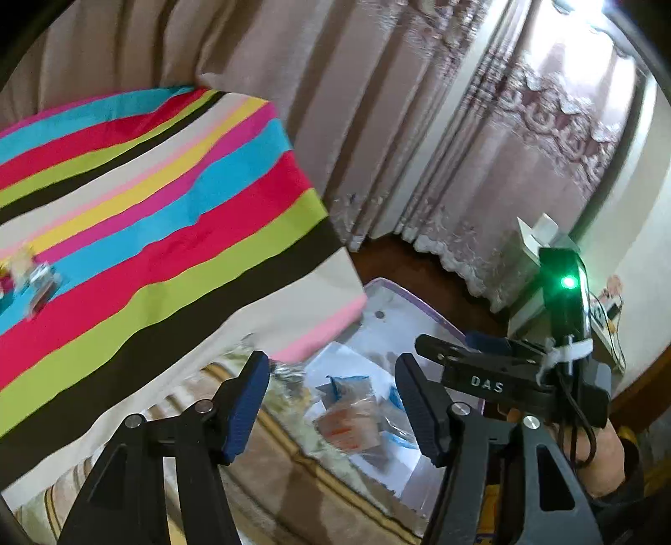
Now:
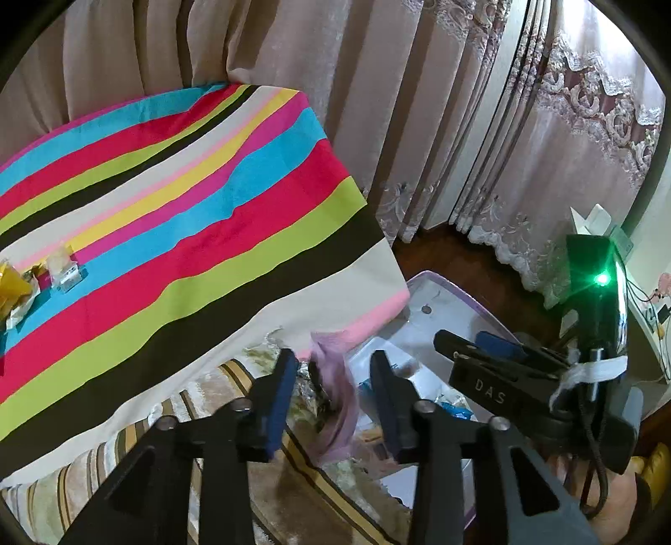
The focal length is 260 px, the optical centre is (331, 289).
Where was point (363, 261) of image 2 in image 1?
[323, 269]
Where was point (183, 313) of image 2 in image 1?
[154, 319]
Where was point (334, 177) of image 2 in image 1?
[297, 187]
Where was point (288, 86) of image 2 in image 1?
[256, 95]
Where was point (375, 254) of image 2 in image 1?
[334, 261]
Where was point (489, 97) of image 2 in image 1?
[444, 113]
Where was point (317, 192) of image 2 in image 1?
[280, 202]
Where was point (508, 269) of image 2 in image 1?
[453, 276]
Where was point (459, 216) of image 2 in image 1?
[405, 226]
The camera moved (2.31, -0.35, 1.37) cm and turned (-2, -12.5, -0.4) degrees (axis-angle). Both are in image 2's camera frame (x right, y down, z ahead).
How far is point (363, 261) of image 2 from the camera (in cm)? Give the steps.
Same point in image 1: (323, 269)
Lens distortion: small
Without the rotation = (323, 269) rotated by (2, 12.5, 0.4) degrees = (381, 260)
Disparity in x = 381 - 363 = 18 px
Pixels from centre = 381 - 331 = 50 px
Depth = (focal length * move right - pixels from centre * move ahead) / disparity = (260 * 2.31 - 50 * 1.37) / 18 = (600.6 - 68.5) / 18 = 532.1 / 18 = 29.6 cm
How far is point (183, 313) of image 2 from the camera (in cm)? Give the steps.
Same point in image 1: (154, 319)
Lens distortion: too large to triangulate
Depth ~ 21.6 cm
